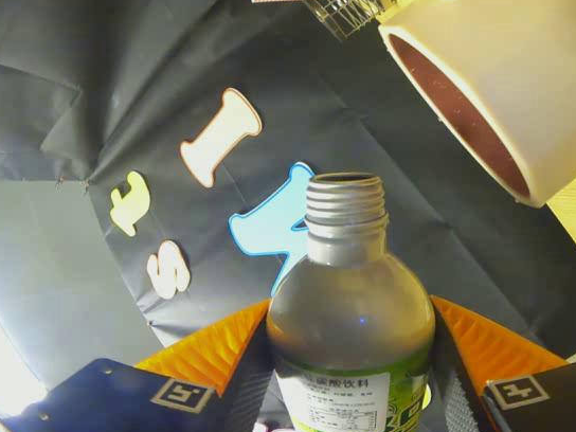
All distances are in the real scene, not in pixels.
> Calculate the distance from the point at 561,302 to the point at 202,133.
The Euclidean distance from the point at 561,302 to the point at 202,133 measures 100.1 centimeters.
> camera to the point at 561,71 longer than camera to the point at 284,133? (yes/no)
no
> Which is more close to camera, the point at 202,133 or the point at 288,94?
Comparing the point at 202,133 with the point at 288,94, the nearer to the camera is the point at 288,94.
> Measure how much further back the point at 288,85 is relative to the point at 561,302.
The camera's distance to the point at 288,85 is greater than its distance to the point at 561,302 by 30.3 centimeters.
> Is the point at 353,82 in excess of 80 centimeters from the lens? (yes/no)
no
